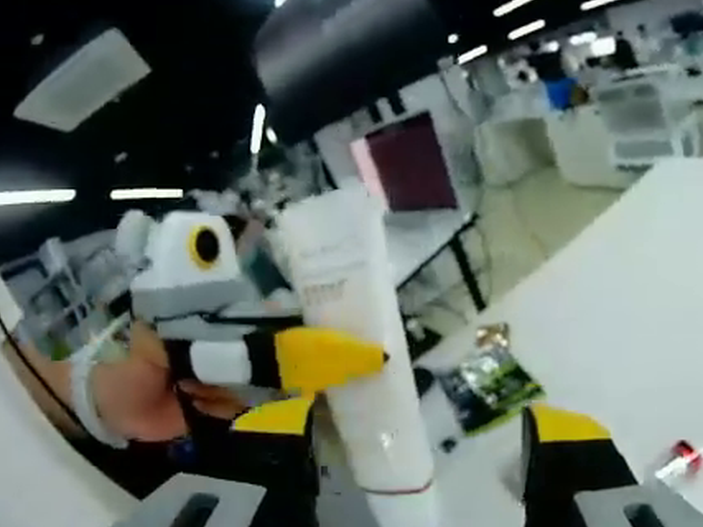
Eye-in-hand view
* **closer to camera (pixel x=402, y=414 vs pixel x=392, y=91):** Pixel x=402, y=414.
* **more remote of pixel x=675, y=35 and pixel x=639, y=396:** Pixel x=675, y=35.
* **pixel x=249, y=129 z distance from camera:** 4248 mm.
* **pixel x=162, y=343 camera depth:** 183 mm.
